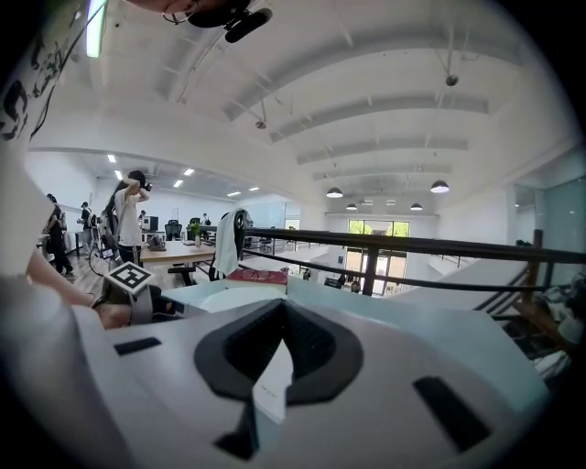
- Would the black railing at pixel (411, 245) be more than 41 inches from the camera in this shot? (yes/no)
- no
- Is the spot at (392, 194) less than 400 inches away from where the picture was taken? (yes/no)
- yes
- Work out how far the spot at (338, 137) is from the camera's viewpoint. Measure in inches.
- 139.2 inches
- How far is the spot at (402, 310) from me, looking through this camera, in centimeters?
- 42.6 centimeters
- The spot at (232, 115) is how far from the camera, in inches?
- 101.6 inches
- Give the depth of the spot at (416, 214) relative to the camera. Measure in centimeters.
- 505.2 centimeters
